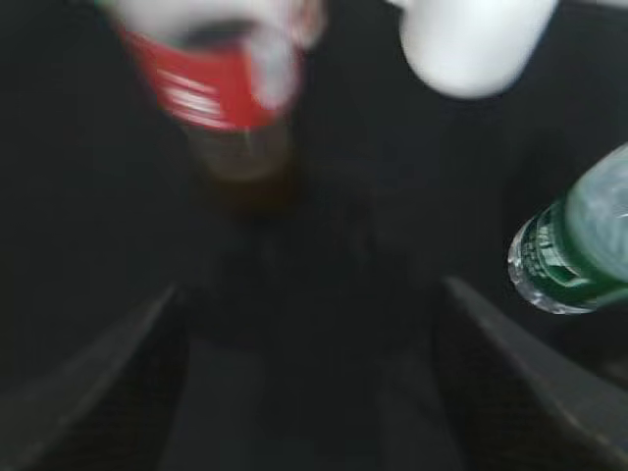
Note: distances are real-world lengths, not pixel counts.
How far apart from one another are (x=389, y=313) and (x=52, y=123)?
24.0 centimetres

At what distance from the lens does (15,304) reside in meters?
0.274

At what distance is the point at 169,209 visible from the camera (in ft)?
0.954

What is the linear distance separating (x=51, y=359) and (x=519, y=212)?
0.919 ft

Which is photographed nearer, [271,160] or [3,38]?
[271,160]

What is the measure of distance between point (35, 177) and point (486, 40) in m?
0.289

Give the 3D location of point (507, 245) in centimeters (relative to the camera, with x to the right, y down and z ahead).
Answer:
(11.3, 1.7, 28.4)

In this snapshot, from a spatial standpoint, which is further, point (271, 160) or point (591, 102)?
point (591, 102)

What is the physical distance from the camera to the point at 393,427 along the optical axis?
0.829ft

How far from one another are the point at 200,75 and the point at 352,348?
165 mm

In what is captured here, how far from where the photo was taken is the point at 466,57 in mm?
316

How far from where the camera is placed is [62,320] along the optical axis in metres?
0.271

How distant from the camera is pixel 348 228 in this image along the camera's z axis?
286mm

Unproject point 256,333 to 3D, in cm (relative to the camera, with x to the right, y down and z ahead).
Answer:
(-3.3, 6.4, 26.8)

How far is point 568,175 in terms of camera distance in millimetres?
303

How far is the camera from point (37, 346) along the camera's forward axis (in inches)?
10.51

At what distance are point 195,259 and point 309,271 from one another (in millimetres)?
67

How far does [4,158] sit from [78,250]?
0.085m

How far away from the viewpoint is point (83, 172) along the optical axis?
298 mm

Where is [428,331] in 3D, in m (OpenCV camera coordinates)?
(0.062, 0.063, 0.268)
